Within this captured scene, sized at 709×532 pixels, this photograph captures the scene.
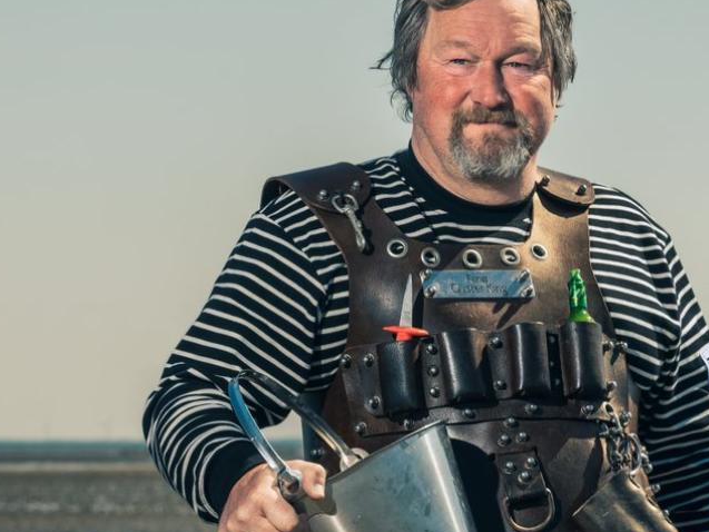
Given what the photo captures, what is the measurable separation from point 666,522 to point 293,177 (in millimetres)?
977

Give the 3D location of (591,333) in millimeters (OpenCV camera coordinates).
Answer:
(443, 126, 3517)

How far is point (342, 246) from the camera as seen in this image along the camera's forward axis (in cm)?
354

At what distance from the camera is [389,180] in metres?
3.76

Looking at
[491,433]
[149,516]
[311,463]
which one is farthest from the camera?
[149,516]

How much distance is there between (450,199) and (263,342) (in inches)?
20.5

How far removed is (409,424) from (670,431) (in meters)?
0.68

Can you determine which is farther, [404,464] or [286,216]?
[286,216]

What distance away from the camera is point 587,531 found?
11.2 feet

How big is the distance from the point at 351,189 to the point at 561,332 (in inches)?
19.6

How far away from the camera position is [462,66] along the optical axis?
12.0ft

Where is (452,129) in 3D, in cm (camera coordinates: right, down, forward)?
(19, -27, 365)

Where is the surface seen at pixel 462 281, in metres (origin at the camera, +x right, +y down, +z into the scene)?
(0.20, 0.03, 3.56)

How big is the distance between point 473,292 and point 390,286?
0.53 feet

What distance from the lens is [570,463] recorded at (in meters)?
3.48

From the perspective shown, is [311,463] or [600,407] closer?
[311,463]

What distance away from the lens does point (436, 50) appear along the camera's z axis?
3.65 m

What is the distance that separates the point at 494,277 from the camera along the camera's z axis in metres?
3.59

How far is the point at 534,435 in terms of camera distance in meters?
3.49

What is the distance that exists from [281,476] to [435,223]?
3.10 feet

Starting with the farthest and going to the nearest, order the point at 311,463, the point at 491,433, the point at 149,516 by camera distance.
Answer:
the point at 149,516
the point at 491,433
the point at 311,463

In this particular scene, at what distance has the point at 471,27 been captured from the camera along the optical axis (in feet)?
11.9
